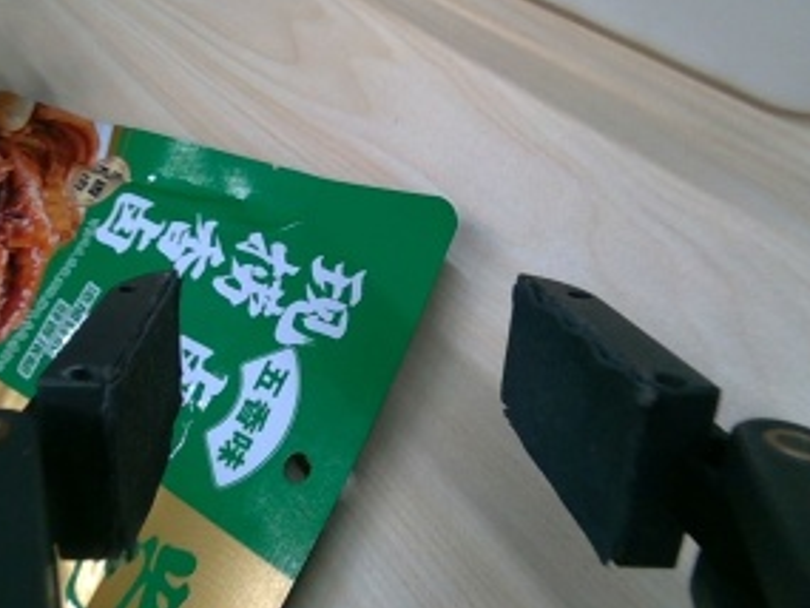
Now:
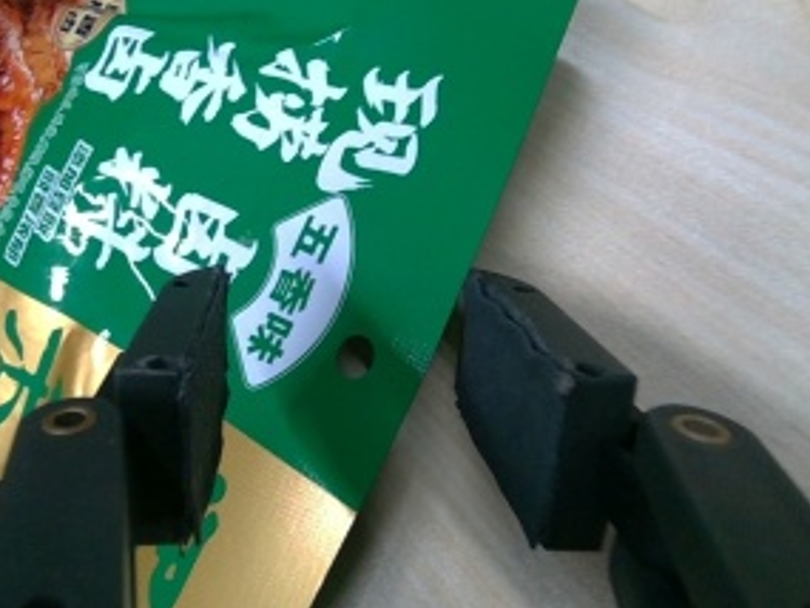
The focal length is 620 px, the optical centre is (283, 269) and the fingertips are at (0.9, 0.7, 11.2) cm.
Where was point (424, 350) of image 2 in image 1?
[345, 466]
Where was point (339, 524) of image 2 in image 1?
[281, 589]
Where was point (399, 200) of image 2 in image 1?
[333, 356]
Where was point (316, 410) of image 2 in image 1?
[267, 507]
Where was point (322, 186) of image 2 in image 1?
[278, 339]
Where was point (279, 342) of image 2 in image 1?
[242, 454]
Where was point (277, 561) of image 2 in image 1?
out of view
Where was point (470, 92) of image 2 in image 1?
[384, 285]
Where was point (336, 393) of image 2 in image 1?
[282, 495]
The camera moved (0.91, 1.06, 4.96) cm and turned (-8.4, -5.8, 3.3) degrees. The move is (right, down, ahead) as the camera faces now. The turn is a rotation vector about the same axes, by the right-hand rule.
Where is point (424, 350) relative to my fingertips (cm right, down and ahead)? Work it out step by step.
In image 1: (345, 466)
Lens distortion: small
Without the rotation = (345, 466) rotated by (8.4, 5.8, -3.3) degrees = (415, 366)
Parallax in y = 366 - 350 = 16 px
Pixels from centre = 366 - 269 = 97 px
Depth = (focal length * move down - pixels from centre * move ahead) / parallax = (620 * 1.06 - 97 * 4.96) / 16 = (657.2 - 481.12) / 16 = 176.08 / 16 = 11.0 cm
Right of the camera = (x - centre x) * depth / focal length = (424 - 283) * 11.0 / 620 = 2.5 cm
Down from the camera = (y - centre y) * depth / focal length = (350 - 269) * 11.0 / 620 = 1.4 cm
From the fingertips = (right, down, depth) - fingertips = (2.5, 1.4, 11.0) - (0.9, 0.7, 11.2) = (1.6, 0.7, -0.2) cm
Between the fingers? yes
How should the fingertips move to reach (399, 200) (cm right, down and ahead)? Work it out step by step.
In image 1: (333, 356)
Lens distortion: small
Without the rotation = (333, 356) rotated by (8.4, 5.8, -3.3) degrees = (399, 260)
Parallax in y = 260 - 200 = 60 px
Pixels from centre = 260 - 269 = -9 px
Depth = (focal length * move down - pixels from centre * move ahead) / parallax = (620 * 1.06 - (-9) * 4.96) / 60 = (657.2 - (-44.64)) / 60 = 701.84 / 60 = 11.7 cm
Right of the camera = (x - centre x) * depth / focal length = (399 - 283) * 11.7 / 620 = 2.2 cm
Down from the camera = (y - centre y) * depth / focal length = (200 - 269) * 11.7 / 620 = -1.3 cm
From the fingertips = (right, down, depth) - fingertips = (2.2, -1.3, 11.7) - (0.9, 0.7, 11.2) = (1.3, -2.0, 0.5) cm
Between the fingers? maybe
